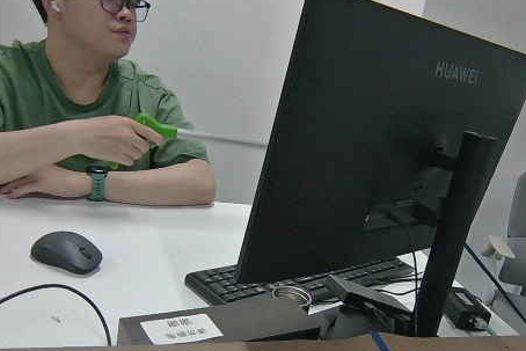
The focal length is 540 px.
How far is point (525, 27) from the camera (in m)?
1.976
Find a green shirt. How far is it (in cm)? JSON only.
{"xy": [6, 89], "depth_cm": 104.5}
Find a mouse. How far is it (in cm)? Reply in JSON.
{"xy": [67, 251], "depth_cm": 79.4}
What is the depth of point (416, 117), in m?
0.650
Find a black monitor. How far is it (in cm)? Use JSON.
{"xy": [400, 107], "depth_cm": 62.0}
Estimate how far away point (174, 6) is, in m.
2.148
